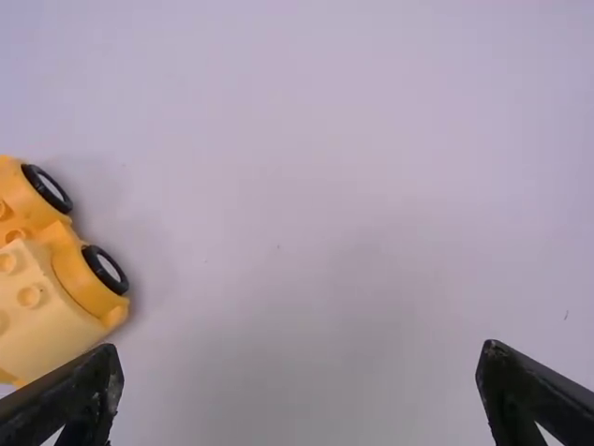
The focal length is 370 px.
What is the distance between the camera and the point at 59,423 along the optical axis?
2.81 inches

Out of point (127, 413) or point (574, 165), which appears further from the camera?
point (574, 165)

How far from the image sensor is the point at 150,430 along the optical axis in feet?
0.546

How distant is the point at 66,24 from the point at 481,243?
0.851 feet

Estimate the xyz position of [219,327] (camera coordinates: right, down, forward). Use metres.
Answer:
(-0.038, 0.051, 0.179)

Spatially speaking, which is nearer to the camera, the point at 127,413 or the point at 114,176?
the point at 127,413

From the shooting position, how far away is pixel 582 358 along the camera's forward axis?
19.3 cm

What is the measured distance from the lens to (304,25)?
0.716ft

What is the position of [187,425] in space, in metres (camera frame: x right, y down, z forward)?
(-0.051, 0.094, 0.168)

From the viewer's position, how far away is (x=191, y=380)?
17.3cm

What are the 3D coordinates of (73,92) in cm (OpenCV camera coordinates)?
(-12.0, -7.0, 19.6)

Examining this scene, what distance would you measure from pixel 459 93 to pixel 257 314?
17.4cm

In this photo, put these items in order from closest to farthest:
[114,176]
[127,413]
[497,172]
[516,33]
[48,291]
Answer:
[48,291] < [127,413] < [114,176] < [497,172] < [516,33]

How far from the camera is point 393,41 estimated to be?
22.2 cm

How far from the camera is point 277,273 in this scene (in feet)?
0.613

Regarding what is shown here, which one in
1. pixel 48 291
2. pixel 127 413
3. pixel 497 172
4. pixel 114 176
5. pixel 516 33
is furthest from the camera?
pixel 516 33

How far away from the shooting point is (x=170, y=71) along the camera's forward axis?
0.670 ft

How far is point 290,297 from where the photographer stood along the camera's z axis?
0.607 feet

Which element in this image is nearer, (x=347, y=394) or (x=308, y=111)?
(x=347, y=394)

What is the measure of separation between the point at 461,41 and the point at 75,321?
0.839ft

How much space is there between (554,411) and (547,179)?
187 millimetres

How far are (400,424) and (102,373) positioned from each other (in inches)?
5.80

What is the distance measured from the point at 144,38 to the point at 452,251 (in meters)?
0.208
